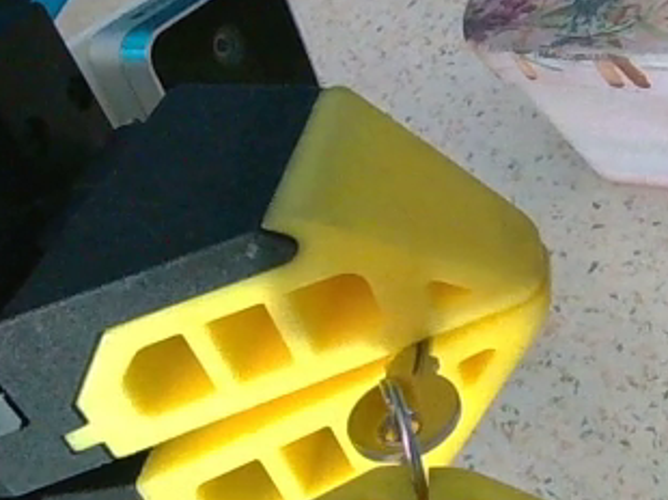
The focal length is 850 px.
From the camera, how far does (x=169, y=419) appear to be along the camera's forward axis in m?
0.111

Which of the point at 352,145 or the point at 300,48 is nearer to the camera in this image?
the point at 352,145

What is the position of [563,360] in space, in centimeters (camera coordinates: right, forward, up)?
(7.3, 26.6, -3.5)

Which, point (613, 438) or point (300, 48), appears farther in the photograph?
point (613, 438)

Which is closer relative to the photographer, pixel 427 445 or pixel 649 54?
pixel 427 445

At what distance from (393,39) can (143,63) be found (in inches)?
8.55

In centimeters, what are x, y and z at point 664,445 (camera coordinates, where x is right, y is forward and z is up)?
(9.5, 23.7, -5.6)

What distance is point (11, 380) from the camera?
0.106m

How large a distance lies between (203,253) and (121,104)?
0.092 metres

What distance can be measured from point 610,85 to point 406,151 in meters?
0.107

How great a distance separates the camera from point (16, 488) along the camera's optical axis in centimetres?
11.5

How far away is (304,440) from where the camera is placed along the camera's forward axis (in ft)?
0.395

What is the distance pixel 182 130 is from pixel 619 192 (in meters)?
0.189

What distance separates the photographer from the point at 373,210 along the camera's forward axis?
10.6 cm

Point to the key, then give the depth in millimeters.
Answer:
(412, 419), 113 millimeters

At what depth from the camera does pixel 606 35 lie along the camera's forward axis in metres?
0.195

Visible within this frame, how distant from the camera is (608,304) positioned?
263 millimetres

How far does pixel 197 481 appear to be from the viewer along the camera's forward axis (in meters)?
0.118
